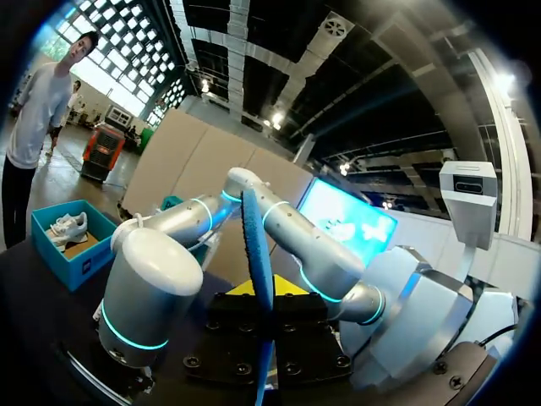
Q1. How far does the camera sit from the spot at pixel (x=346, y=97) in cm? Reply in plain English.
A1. The depth of the spot at pixel (x=346, y=97) is 416 cm.

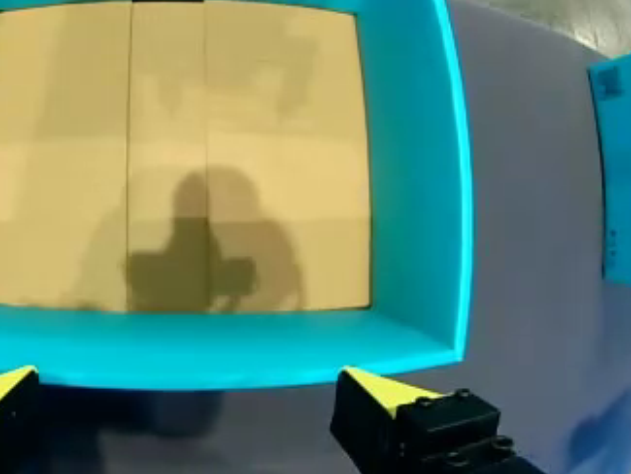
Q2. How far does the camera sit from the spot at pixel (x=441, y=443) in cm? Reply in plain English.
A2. The depth of the spot at pixel (x=441, y=443) is 8 cm.

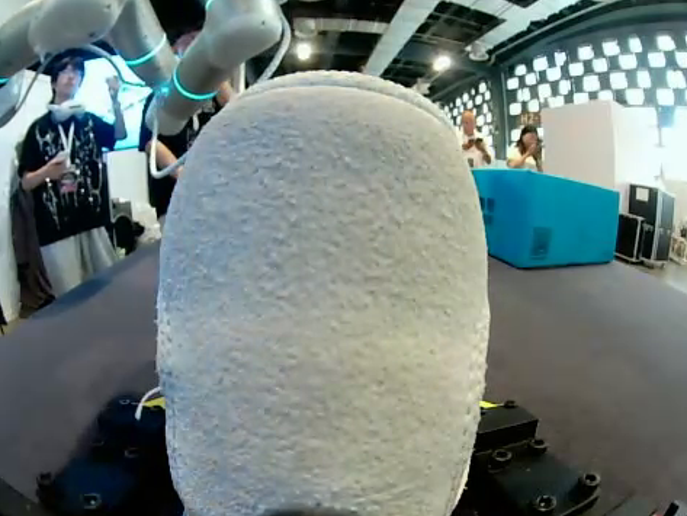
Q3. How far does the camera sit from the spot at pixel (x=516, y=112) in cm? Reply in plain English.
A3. The depth of the spot at pixel (x=516, y=112) is 518 cm.

